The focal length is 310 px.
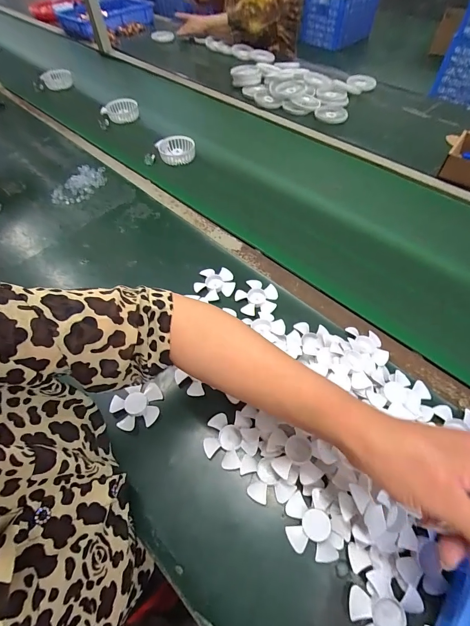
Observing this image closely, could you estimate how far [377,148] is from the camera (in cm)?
77.4

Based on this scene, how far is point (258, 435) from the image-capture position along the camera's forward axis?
41.1 centimetres

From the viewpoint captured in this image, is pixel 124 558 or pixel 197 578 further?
pixel 197 578

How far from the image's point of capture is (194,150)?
2.540 feet

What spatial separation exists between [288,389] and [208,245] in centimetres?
40.8

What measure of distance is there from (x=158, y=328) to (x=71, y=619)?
0.736 ft

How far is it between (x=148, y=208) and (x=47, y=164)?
324 mm

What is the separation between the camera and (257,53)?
1.098 meters

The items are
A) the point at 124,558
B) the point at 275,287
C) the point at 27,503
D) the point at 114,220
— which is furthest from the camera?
the point at 114,220

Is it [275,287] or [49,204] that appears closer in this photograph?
[275,287]

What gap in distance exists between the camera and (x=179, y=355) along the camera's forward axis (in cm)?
31.5

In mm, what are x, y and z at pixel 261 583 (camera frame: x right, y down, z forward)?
(29, 296, 344)

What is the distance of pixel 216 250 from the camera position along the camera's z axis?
23.88 inches

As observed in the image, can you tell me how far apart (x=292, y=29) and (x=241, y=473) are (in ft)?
4.827

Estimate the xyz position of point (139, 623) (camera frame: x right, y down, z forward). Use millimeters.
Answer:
(-230, 751, 759)

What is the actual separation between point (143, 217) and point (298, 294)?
372 millimetres

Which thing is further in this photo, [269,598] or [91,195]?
[91,195]

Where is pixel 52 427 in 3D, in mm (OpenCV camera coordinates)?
(-166, 104, 286)

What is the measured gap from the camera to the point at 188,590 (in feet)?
1.126

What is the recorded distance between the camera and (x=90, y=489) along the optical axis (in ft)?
0.941

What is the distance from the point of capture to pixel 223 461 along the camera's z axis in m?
0.411

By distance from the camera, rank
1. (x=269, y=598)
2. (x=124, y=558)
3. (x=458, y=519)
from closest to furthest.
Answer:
(x=458, y=519) < (x=124, y=558) < (x=269, y=598)

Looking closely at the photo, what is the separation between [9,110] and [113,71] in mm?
385
